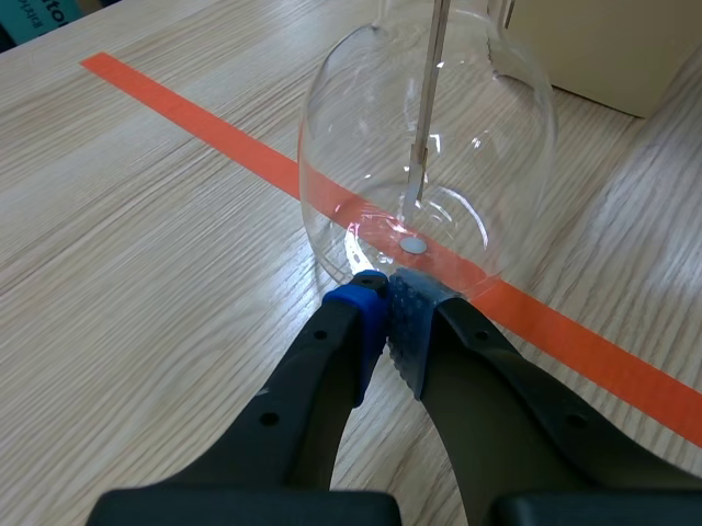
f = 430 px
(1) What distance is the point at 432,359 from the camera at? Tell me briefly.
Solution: The point at 432,359 sits about 12.3 cm away.
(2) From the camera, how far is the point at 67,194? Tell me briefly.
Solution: I'd estimate 22.9 cm.
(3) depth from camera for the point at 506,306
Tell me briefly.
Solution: Roughly 18.1 cm.
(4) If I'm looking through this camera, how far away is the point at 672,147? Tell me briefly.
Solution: 23.4 cm, roughly.
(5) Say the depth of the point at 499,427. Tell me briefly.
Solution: Roughly 9.1 cm.
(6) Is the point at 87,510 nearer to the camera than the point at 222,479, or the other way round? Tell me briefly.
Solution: The point at 222,479 is in front.
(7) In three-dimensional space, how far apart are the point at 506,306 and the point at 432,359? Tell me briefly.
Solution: The distance is about 7.2 cm.
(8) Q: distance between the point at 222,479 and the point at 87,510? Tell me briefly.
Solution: The distance is about 11.6 cm.
